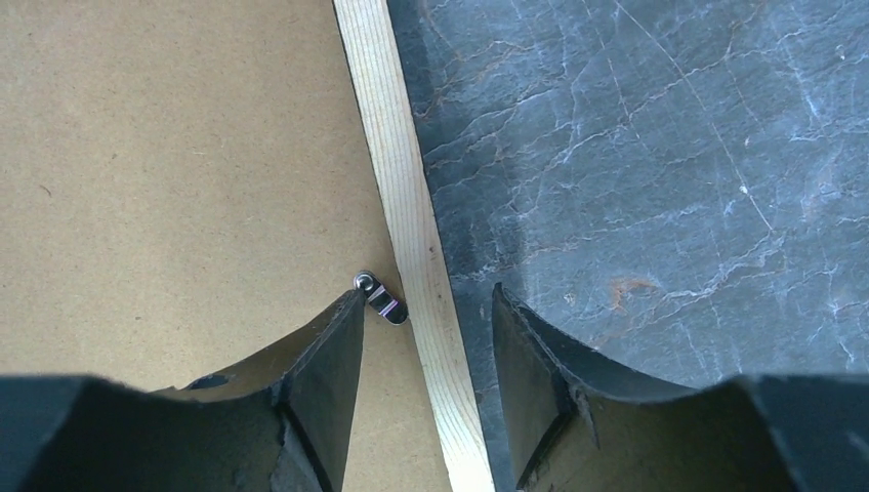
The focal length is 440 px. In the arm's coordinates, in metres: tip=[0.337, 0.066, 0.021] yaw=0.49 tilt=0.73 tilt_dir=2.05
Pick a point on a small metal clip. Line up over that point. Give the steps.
Small metal clip: at (384, 302)
Where the gripper would land: (427, 297)
Gap right in the image ≈ -0.014 m
Gap up in the image ≈ -0.004 m
Image right, in the arm's axes = (cos(yaw), sin(yaw)) = (cos(0.49), sin(0.49)) = (0.882, 0.471)
Image up, in the arm's axes = (-sin(yaw), cos(yaw)) = (-0.471, 0.882)
Move = gap right · image right + gap up · image up = -0.014 · (0.882, 0.471) + (-0.004) · (-0.471, 0.882) = (-0.010, -0.010) m
New position = tip + move = (0.337, 0.066) + (-0.010, -0.010) = (0.327, 0.056) m
Length of the move = √((-0.010)² + (-0.010)²) = 0.014 m
Lined up before moving (within 0.02 m)? 0.014 < 0.02, so yes
